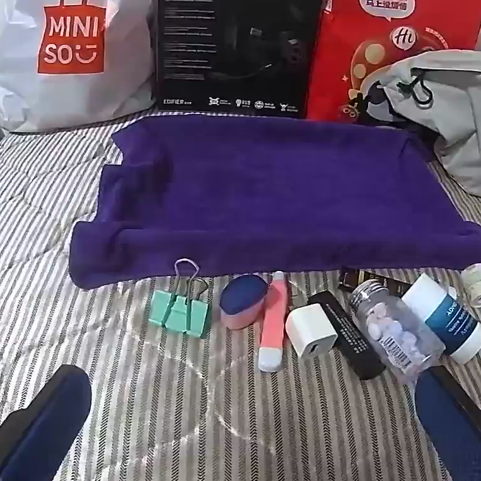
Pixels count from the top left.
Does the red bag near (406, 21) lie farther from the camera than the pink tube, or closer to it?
farther
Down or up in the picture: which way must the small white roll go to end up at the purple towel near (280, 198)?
up
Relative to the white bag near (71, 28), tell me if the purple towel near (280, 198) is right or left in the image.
right
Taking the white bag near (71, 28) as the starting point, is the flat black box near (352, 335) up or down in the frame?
down
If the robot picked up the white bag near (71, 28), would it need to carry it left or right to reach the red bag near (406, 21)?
right
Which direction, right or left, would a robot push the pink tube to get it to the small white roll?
right
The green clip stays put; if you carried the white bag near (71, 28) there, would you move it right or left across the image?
right
